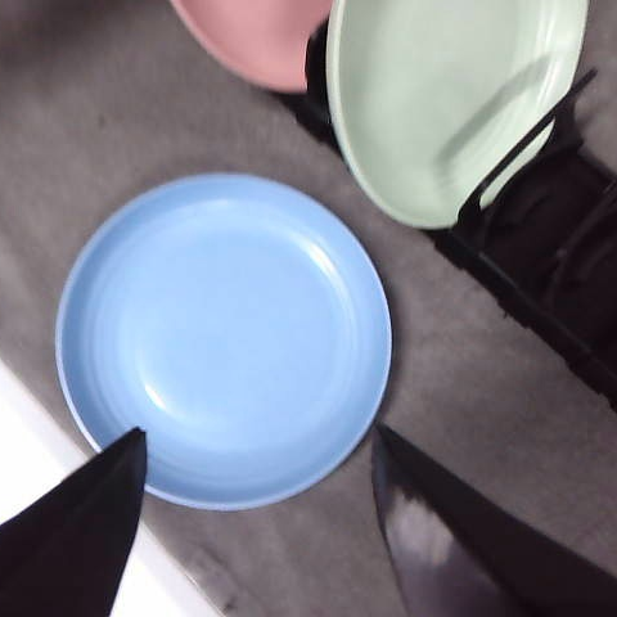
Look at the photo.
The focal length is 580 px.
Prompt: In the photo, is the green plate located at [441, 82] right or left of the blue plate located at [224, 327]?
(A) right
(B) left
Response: A

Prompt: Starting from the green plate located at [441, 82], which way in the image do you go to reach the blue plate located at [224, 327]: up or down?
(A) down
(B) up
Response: A

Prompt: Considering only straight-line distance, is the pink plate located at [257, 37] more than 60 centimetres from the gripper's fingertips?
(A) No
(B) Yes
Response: A

